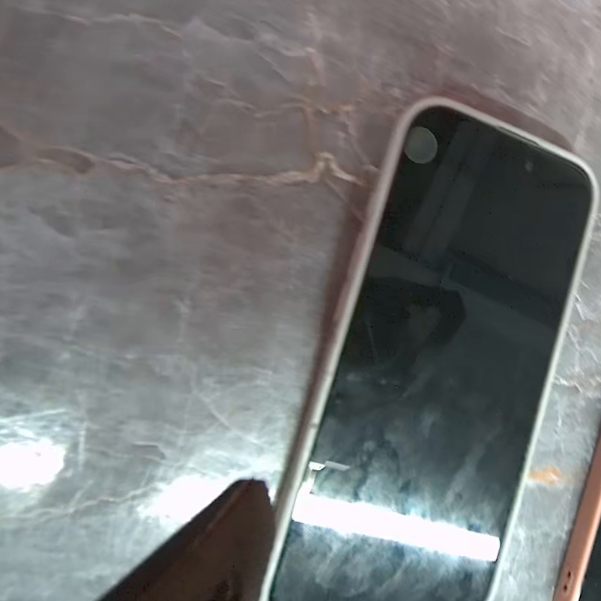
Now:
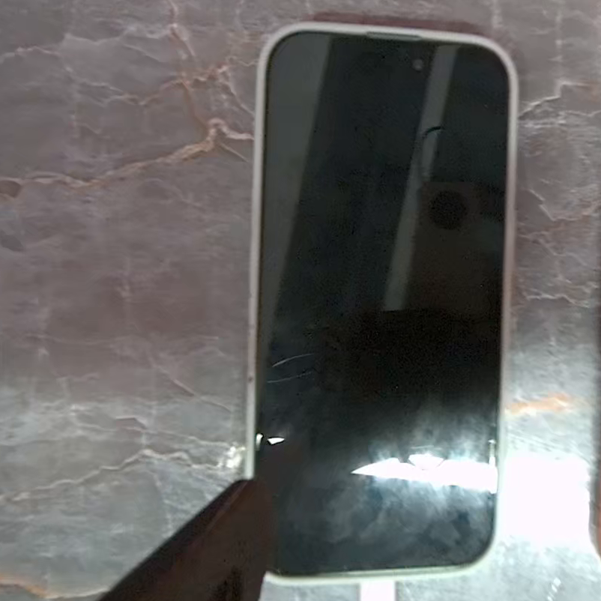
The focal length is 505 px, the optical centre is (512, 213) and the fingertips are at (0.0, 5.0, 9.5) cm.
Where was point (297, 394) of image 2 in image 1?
[353, 446]
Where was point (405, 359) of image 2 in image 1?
[455, 424]
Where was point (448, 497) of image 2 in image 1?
[460, 558]
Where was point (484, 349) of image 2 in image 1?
[521, 424]
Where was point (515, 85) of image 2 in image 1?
[595, 204]
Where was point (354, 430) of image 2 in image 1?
[395, 486]
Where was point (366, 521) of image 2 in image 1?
[384, 577]
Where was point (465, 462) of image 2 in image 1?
[483, 526]
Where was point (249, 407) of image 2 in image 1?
[303, 452]
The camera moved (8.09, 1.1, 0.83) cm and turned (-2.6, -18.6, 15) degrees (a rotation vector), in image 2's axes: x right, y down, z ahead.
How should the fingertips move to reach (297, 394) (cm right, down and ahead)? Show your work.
Match in image 1: (353, 446)
Lens distortion: small
Without the rotation = (353, 446) rotated by (2.6, 18.6, -15) degrees = (580, 423)
Disparity in x = 580 - 297 = 283 px
Pixels from centre = 580 - 512 = 68 px
Depth = (focal length * move right - pixels from centre * move ahead) / disparity = (505 * 8.09 - 68 * 0.83) / 283 = (4085.45 - 56.44) / 283 = 4029.01 / 283 = 14.2 cm
Right of the camera: about -6.0 cm
Down from the camera: about 4.8 cm
Offset = (right, down, depth) - fingertips = (-6.0, 4.8, 14.2) - (0.0, 5.0, 9.5) = (-6.0, -0.2, 4.7) cm
Between the fingers? no
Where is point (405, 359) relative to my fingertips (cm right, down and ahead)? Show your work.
Match in image 1: (455, 424)
Lens distortion: small
Without the rotation = (455, 424) rotated by (2.6, 18.6, -15) degrees = (674, 390)
Disparity in x = 674 - 405 = 269 px
Pixels from centre = 674 - 512 = 162 px
Depth = (focal length * move right - pixels from centre * move ahead) / disparity = (505 * 8.09 - 162 * 0.83) / 269 = (4085.45 - 134.46) / 269 = 3950.99 / 269 = 14.7 cm
Right of the camera: about -3.1 cm
Down from the camera: about 4.0 cm
Offset = (right, down, depth) - fingertips = (-3.1, 4.0, 14.7) - (0.0, 5.0, 9.5) = (-3.1, -1.0, 5.2) cm
Between the fingers? no
